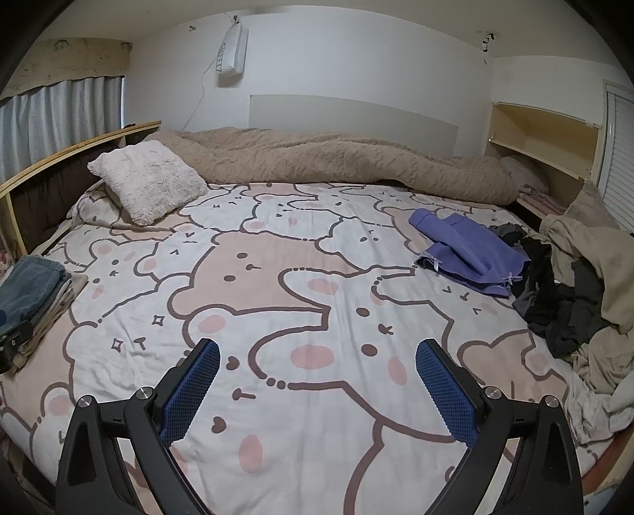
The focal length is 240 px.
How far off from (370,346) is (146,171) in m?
0.842

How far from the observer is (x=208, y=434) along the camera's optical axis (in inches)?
8.69

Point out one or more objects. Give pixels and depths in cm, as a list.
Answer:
- purple garment (468, 249): 57.3 cm

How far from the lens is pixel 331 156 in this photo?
93.4cm

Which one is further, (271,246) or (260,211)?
(260,211)

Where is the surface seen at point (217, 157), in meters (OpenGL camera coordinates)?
(-0.448, 0.507, -0.927)

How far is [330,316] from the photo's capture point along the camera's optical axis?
1.344 feet

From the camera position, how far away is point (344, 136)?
0.984 meters

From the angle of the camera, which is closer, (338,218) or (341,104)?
(338,218)

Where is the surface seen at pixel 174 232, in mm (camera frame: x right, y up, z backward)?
(-422, 114, -617)

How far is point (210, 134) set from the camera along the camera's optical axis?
3.254 feet

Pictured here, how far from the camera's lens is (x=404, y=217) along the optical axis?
0.781 meters

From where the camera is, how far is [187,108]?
0.985 meters

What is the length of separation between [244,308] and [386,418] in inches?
11.27

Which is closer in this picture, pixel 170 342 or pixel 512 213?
pixel 170 342

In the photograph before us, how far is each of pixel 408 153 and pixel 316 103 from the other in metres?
0.527

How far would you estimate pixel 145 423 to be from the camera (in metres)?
0.049

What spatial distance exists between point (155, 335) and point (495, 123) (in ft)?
5.887
